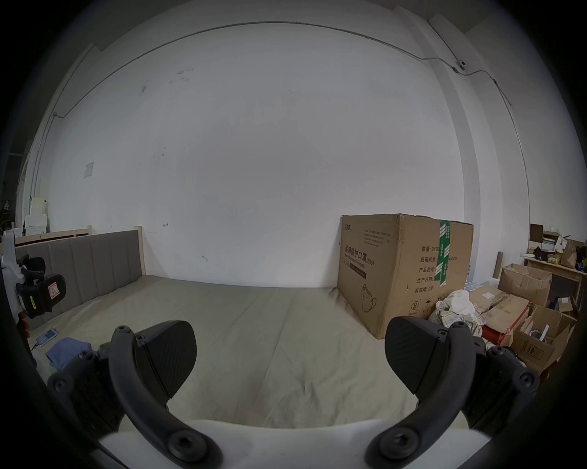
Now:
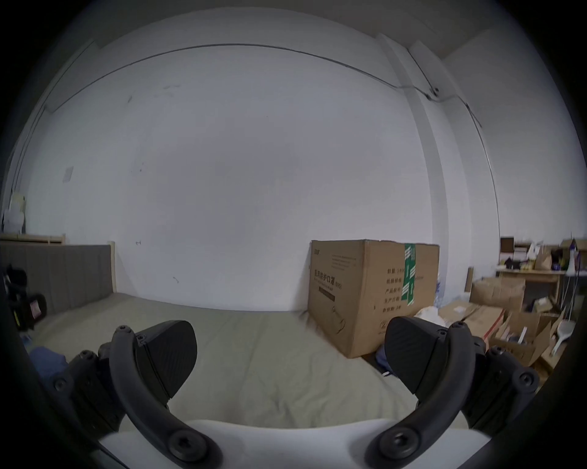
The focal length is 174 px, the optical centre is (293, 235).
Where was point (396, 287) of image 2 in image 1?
[430, 267]
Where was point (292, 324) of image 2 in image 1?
[321, 301]
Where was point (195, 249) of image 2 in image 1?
[224, 227]
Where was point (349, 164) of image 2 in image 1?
[378, 135]
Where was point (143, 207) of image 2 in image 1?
[168, 190]
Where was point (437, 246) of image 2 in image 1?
[472, 226]
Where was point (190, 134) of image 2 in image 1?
[210, 114]
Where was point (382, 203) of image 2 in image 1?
[414, 177]
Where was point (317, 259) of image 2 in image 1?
[348, 234]
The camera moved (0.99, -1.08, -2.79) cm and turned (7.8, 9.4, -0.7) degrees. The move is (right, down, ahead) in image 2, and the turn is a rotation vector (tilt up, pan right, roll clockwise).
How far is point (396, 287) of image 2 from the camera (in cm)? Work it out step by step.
In image 1: (430, 267)
Lens distortion: too large to triangulate
Estimated depth ≈ 62.9 cm
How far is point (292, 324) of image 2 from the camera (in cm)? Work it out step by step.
In image 1: (321, 301)
Lens distortion: too large to triangulate
Estimated depth ≈ 91.5 cm
